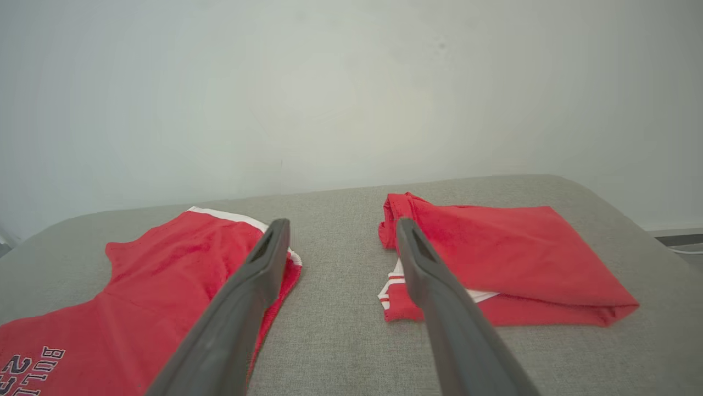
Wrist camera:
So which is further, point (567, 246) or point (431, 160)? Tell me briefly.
Probably point (431, 160).

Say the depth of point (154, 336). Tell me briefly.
Maybe 23.5 cm.

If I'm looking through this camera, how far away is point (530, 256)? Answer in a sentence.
That's 23.6 cm.

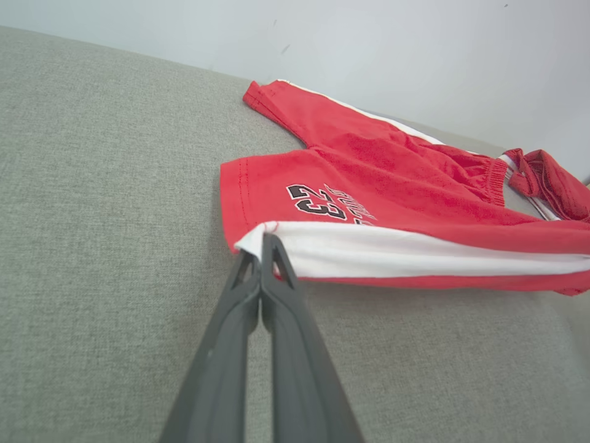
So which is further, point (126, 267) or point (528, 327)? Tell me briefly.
Probably point (528, 327).

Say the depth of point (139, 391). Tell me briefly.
Maybe 11.3 cm.

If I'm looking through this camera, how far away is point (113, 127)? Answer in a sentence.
That's 18.9 cm.

